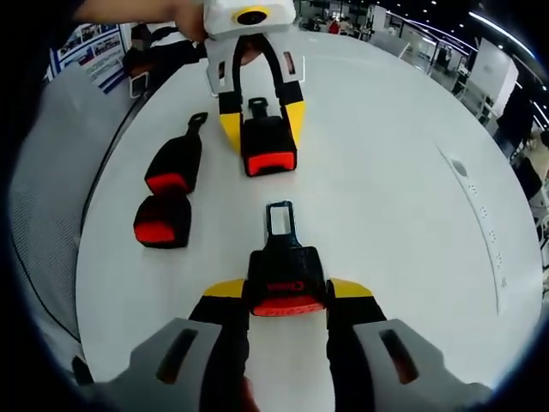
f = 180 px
(1) How far does point (389, 243) lie from the point of view of this shot, in inches? Leave out the unit.
Solution: 5.7
(2) Is point (173, 315) in front of point (392, 103), as seen from the camera? Answer yes or no.
Solution: Yes
(3) What's the camera depth reading for point (364, 239), in inches? Leave out the unit.
Solution: 5.8
(4) What is the depth value of point (276, 155), in inches? Leave out the unit.
Solution: 6.3
(5) What's the z-distance of point (261, 208) from the camera, in inches? Leave out the unit.
Solution: 6.5
(6) Determine whether point (189, 206) is located at a distance greater than 4.2 in from the camera. Answer yes or no.
Solution: Yes
